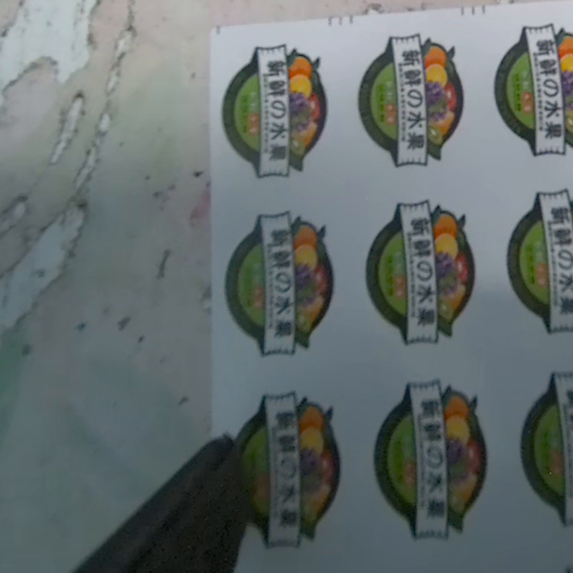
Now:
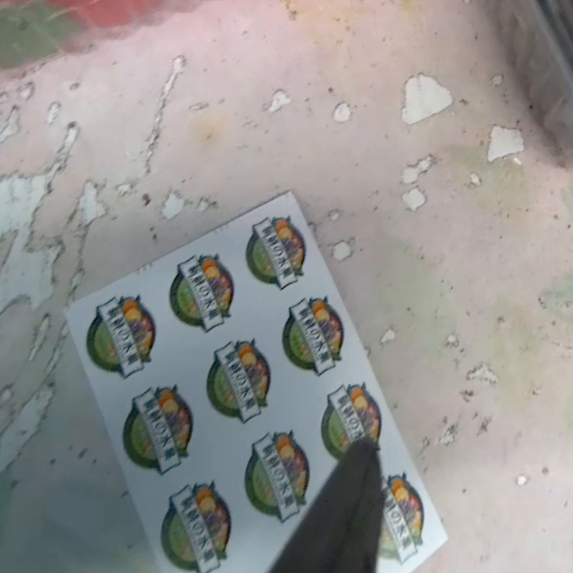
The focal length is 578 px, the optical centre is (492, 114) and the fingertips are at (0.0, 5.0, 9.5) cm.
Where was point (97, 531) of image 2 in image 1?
[138, 446]
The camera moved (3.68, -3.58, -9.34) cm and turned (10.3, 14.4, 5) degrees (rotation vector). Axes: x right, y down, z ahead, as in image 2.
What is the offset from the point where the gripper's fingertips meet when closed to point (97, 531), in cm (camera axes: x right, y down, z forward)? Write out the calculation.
In image 1: (138, 446)
Lens distortion: small
With the camera's turn undone = (138, 446) rotated by (-10.3, -14.4, -5) degrees = (-141, 765)
Disparity in x = -141 − 97 = -238 px
Pixels from centre = -141 − 492 = -633 px
Depth = (focal length × move right − pixels from centre × move ahead) / disparity = (578 × 3.68 − (-633) × (-9.34)) / (-238) = (2127.04 − 5912.22) / (-238) = -3785.18 / (-238) = 15.9 cm
Right of the camera ≈ -10.9 cm
Down from the camera ≈ 10.7 cm
From the fingertips = (right, down, depth) − fingertips = (-10.9, 10.7, 15.9) − (0.0, 5.0, 9.5) = (-10.9, 5.7, 6.4) cm
Between the fingers? no
